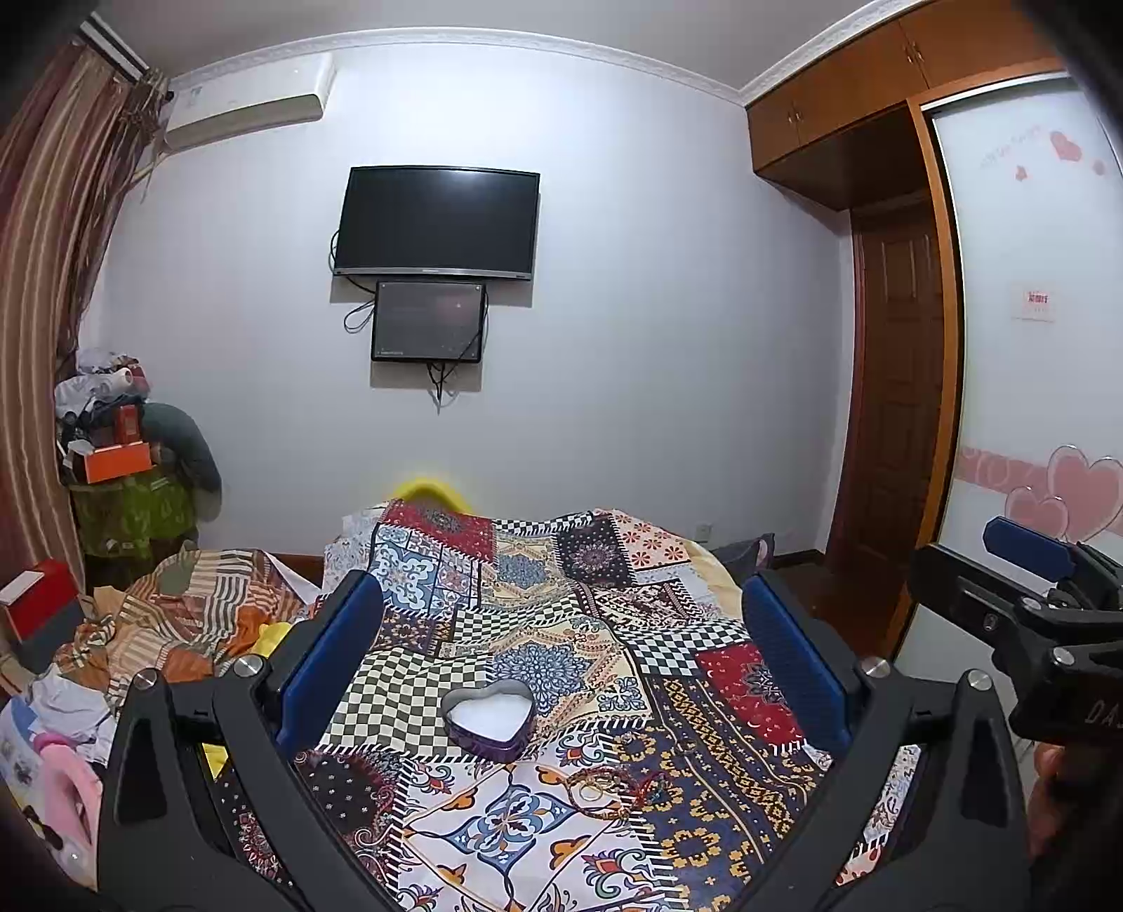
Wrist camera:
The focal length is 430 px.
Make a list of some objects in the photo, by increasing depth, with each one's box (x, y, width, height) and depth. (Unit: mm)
1. patchwork bedspread: [295, 502, 535, 410]; 298 mm
2. black flat-screen television: [333, 166, 207, 113]; 1309 mm
3. small black monitor: [371, 281, 113, 82]; 1385 mm
4. brown wooden door: [748, 82, 52, 88]; 1447 mm
5. yellow chair: [392, 477, 80, 38]; 1538 mm
6. brown wooden door: [827, 199, 116, 444]; 1613 mm

